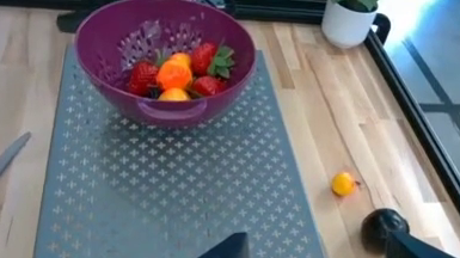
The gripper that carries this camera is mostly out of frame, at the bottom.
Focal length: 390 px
Please say distance from gripper finger tip until the smooth round orange fruit at (x=343, y=182). Tell me briefly. -> 42.5 centimetres.
What is the distance that the fingertips are from the small orange fruit at (x=173, y=77)? Answer in a sentence. -> The fingertips are 29.4 centimetres from the small orange fruit at (x=173, y=77).
Fingertips to the colander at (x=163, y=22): how far? Answer in a sentence. -> The colander is 35.7 centimetres away.
